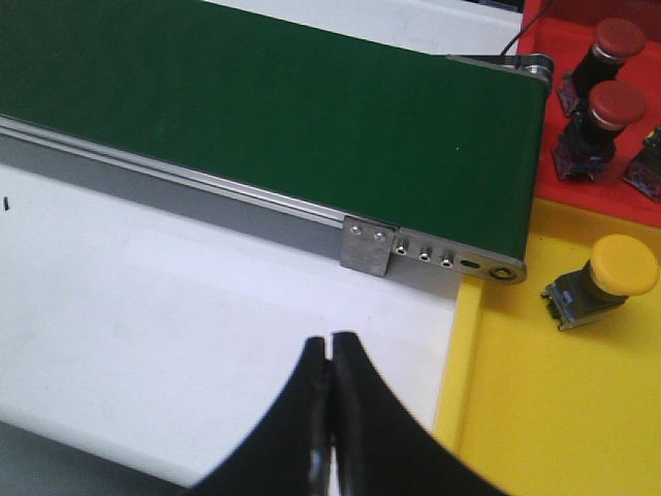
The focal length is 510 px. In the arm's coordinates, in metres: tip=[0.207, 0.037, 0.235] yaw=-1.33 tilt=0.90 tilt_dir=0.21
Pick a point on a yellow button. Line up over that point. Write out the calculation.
Yellow button: pixel (625, 266)
Spot straight below the gripper: (326, 481)
Gap right in the image ~ 0.170 m
Gap up in the image ~ 0.102 m
Image right, in the arm's axes = (cos(yaw), sin(yaw)) = (cos(-1.33), sin(-1.33)) = (0.238, -0.971)
Image up, in the arm's axes = (-sin(yaw), cos(yaw)) = (0.971, 0.238)
Move = gap right * image right + gap up * image up = 0.170 * (0.238, -0.971) + 0.102 * (0.971, 0.238) = (0.140, -0.141) m
Target = tip + move = (0.207, 0.037) + (0.140, -0.141) = (0.347, -0.104) m
Length of the move = sqrt(0.140**2 + (-0.141)**2) = 0.199 m
Lined up already (within 0.02 m)? 0.199 >= 0.02, so no
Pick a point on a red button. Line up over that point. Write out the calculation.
Red button: pixel (621, 38)
Spot straight below the gripper: (326, 481)
Gap right in the image ~ 0.224 m
Gap up in the image ~ 0.291 m
Image right, in the arm's axes = (cos(yaw), sin(yaw)) = (cos(-1.33), sin(-1.33)) = (0.238, -0.971)
Image up, in the arm's axes = (-sin(yaw), cos(yaw)) = (0.971, 0.238)
Move = gap right * image right + gap up * image up = 0.224 * (0.238, -0.971) + 0.291 * (0.971, 0.238) = (0.336, -0.148) m
Target = tip + move = (0.207, 0.037) + (0.336, -0.148) = (0.543, -0.111) m
Length of the move = sqrt(0.336**2 + (-0.148)**2) = 0.367 m
Lined up already (within 0.02 m)? 0.367 >= 0.02, so no
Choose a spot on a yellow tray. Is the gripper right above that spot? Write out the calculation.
Yellow tray: pixel (549, 410)
Spot straight below the gripper: (326, 481)
Gap right in the image ~ 0.142 m
Gap up in the image ~ 0.039 m
Image right, in the arm's axes = (cos(yaw), sin(yaw)) = (cos(-1.33), sin(-1.33)) = (0.238, -0.971)
Image up, in the arm's axes = (-sin(yaw), cos(yaw)) = (0.971, 0.238)
Move = gap right * image right + gap up * image up = 0.142 * (0.238, -0.971) + 0.039 * (0.971, 0.238) = (0.072, -0.129) m
Target = tip + move = (0.207, 0.037) + (0.072, -0.129) = (0.279, -0.092) m
Length of the move = sqrt(0.072**2 + (-0.129)**2) = 0.148 m
Lined up (within 0.02 m)? 0.148 >= 0.02, so no
